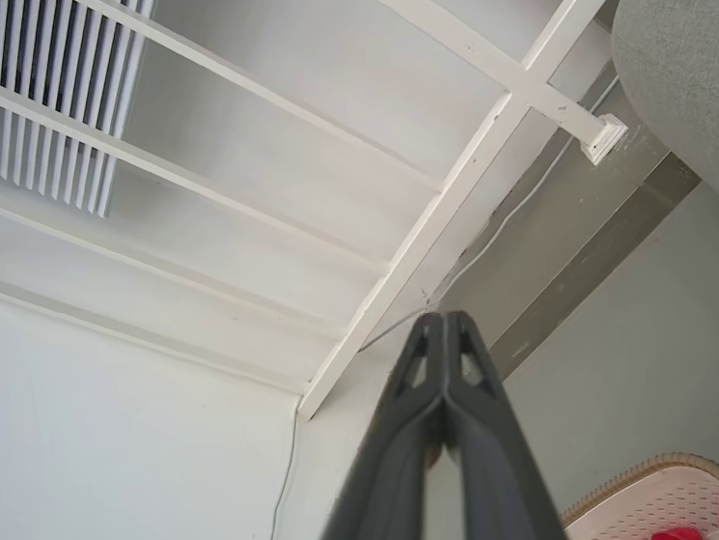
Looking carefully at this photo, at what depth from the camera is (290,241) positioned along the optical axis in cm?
109.4

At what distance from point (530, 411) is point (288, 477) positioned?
612 mm

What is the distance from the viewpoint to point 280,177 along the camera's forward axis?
3.379 ft

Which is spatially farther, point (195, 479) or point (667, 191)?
point (195, 479)

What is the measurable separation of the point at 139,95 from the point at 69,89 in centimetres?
20.2

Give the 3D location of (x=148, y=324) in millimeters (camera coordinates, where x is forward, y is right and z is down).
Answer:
(1013, -421, 111)

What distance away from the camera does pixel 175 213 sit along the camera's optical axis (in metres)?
1.05

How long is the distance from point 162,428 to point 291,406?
262mm

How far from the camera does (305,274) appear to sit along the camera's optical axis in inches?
44.54

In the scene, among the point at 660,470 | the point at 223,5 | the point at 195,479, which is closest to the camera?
the point at 660,470

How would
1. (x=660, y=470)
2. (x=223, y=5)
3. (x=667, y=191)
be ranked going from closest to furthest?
(x=660, y=470) < (x=667, y=191) < (x=223, y=5)

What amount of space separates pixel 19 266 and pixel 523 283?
36.19 inches

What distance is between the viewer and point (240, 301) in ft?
3.00

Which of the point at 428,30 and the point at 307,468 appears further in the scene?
the point at 307,468

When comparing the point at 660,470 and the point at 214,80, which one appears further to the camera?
the point at 214,80

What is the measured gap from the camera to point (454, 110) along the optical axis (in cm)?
92.2

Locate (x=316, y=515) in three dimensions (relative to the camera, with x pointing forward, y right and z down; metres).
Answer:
(1.095, -0.099, 0.569)

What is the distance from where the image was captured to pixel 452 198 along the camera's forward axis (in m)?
0.76

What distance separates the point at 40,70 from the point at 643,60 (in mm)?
795

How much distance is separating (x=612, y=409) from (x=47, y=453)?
1000 millimetres

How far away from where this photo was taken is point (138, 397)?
1.00 metres

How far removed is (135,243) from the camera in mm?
1049

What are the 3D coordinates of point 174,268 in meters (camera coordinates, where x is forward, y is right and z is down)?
(0.890, -0.324, -0.002)
